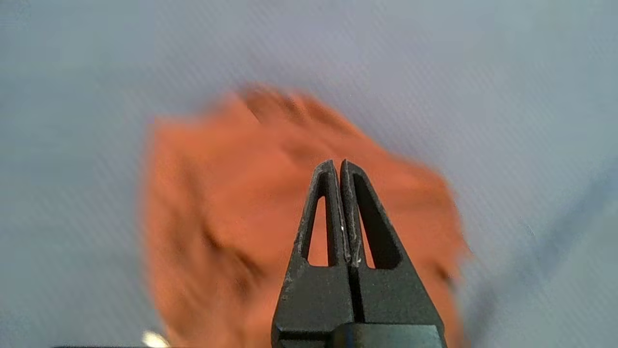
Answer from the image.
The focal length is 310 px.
the spot at column 236, row 180 compared to the spot at column 305, row 67, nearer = spot at column 236, row 180
farther from viewpoint the garment at column 217, row 203 vs the spot at column 531, row 128 = spot at column 531, row 128
Euclidean distance the garment at column 217, row 203 to the spot at column 568, row 108 (centimeters) = 33.8
range to the spot at column 111, row 235 (centimeters) = 25.9
